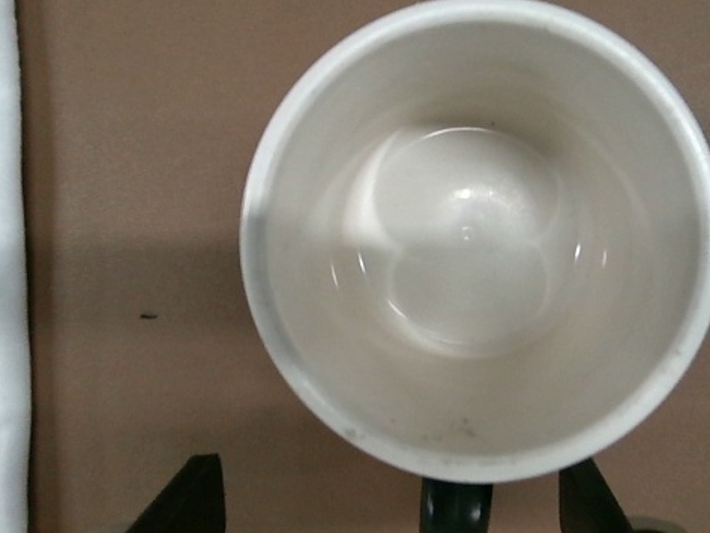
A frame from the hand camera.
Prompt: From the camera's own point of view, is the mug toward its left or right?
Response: Right

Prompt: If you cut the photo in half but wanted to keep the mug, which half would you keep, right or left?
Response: Right

